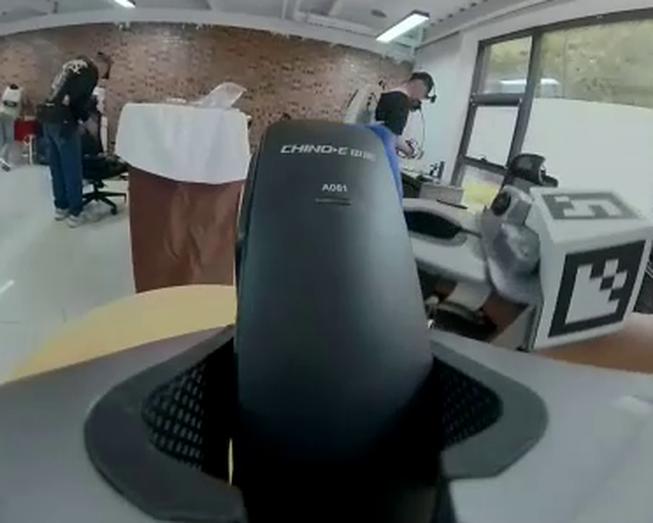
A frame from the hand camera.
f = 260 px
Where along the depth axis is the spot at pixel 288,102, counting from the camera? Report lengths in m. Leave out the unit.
3.495
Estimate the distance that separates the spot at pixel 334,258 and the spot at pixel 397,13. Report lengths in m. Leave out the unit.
4.169
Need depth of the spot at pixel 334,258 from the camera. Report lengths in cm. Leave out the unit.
9.8
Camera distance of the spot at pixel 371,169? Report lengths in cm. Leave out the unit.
10.7
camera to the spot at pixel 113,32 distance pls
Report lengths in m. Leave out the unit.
2.320
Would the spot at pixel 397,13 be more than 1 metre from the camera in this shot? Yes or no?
Yes.
